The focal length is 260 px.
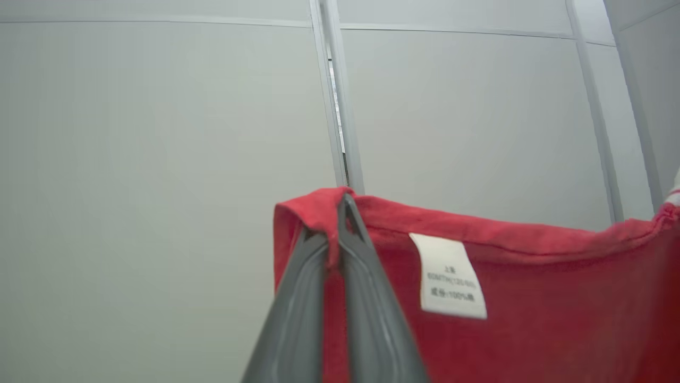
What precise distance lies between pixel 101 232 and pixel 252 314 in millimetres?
368

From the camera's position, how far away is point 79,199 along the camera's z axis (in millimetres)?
515

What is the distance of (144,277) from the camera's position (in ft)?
1.80

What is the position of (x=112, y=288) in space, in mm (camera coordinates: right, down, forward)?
(-478, 225, 530)

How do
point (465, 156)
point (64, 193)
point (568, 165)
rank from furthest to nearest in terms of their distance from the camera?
point (568, 165)
point (465, 156)
point (64, 193)

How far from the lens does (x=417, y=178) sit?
0.71m

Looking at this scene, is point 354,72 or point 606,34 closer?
point 354,72

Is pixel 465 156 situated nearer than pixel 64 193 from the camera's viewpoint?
No

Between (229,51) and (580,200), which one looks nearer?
(229,51)

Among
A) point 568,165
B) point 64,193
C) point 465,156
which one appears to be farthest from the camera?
point 568,165

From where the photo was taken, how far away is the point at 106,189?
0.53 meters

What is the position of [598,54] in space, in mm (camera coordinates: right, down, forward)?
(931, -458, 879)

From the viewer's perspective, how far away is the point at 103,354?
519 millimetres

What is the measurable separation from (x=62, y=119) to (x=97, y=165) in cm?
11.4

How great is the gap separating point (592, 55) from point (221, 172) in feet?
4.16

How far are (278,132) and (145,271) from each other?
1.380 ft

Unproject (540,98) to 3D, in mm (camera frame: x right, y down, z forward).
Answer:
(657, -273, 827)

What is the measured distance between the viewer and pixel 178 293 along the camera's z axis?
1.863ft

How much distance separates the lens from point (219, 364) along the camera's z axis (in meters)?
0.58

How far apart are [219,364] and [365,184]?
54.7cm

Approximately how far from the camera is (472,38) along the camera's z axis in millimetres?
752

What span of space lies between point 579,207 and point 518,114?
372mm

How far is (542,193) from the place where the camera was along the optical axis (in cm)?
79.9
